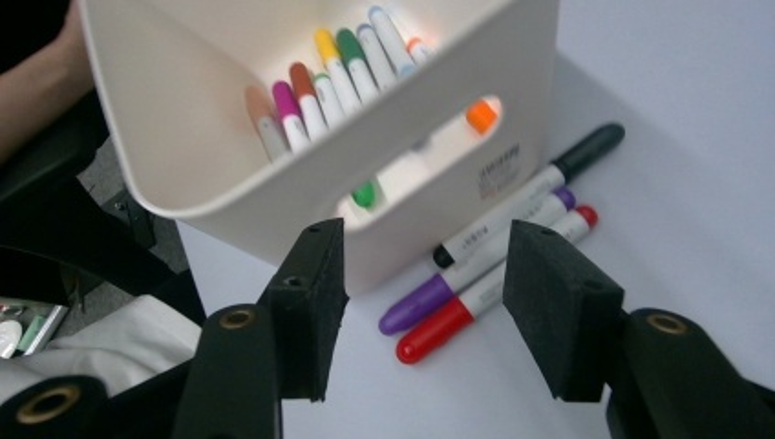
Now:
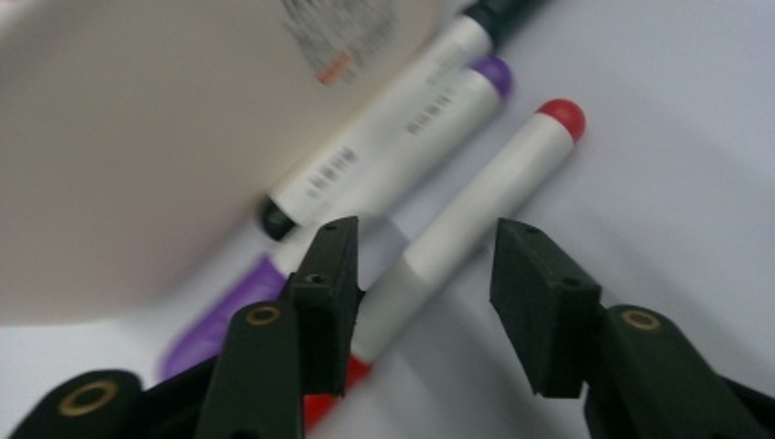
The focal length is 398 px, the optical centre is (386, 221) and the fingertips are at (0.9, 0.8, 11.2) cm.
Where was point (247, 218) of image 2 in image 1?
[426, 254]
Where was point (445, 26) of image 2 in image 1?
[541, 169]
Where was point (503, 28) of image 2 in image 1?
[572, 173]
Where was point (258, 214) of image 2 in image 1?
[433, 253]
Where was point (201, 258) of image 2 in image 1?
[401, 271]
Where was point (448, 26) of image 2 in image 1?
[543, 169]
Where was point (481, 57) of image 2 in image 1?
[559, 187]
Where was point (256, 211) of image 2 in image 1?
[433, 251]
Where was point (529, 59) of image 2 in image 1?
[585, 190]
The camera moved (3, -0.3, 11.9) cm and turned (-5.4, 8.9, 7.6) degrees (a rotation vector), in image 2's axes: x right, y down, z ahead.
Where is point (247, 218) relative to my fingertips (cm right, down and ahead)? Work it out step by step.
In image 1: (426, 254)
Lens distortion: small
With the camera's turn undone = (426, 254) rotated by (5.4, -8.9, -7.6) degrees = (366, 215)
Parallax in x = 366 - 247 = 119 px
Pixels from centre = 366 - 386 = -20 px
Depth = (focal length * move right - pixels from centre * move ahead) / parallax = (398 * 3 - (-20) * 11.9) / 119 = (1194 - (-238)) / 119 = 1432 / 119 = 12.0 cm
Right of the camera = (x - centre x) * depth / focal length = (247 - 386) * 12.0 / 398 = -4.2 cm
Down from the camera = (y - centre y) * depth / focal length = (218 - 221) * 12.0 / 398 = -0.1 cm
Offset = (right, down, depth) - fingertips = (-4.2, -0.1, 12.0) - (0.9, 0.8, 11.2) = (-5.1, -0.9, 0.8) cm
Is that point where the fingertips would close? no
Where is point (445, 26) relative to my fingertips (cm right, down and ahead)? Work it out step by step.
In image 1: (541, 169)
Lens distortion: small
With the camera's turn undone = (541, 169) rotated by (5.4, -8.9, -7.6) degrees = (465, 118)
Parallax in y = 118 - 26 = 92 px
Pixels from centre = 118 - 221 = -103 px
Depth = (focal length * move down - pixels from centre * move ahead) / parallax = (398 * (-0.3) - (-103) * 11.9) / 92 = (-119.4 - (-1225.7)) / 92 = 1106.3 / 92 = 12.0 cm
Right of the camera = (x - centre x) * depth / focal length = (445 - 386) * 12.0 / 398 = 1.8 cm
Down from the camera = (y - centre y) * depth / focal length = (26 - 221) * 12.0 / 398 = -5.9 cm
Offset = (right, down, depth) - fingertips = (1.8, -5.9, 12.0) - (0.9, 0.8, 11.2) = (0.9, -6.7, 0.8) cm
Is that point where the fingertips would close? no
